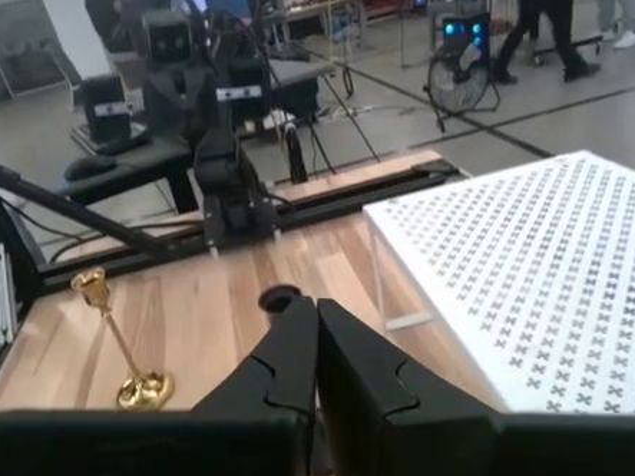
* **additional distance the spot at pixel 406,109 beyond the spot at pixel 511,181 (meters):** 3.53
* **the spot at pixel 185,125 z-depth (meters):** 0.45
* **deeper of the spot at pixel 30,400 and the spot at pixel 15,59:** spot at pixel 15,59
* **the spot at pixel 138,341 vs the spot at pixel 344,128 closest:** spot at pixel 138,341
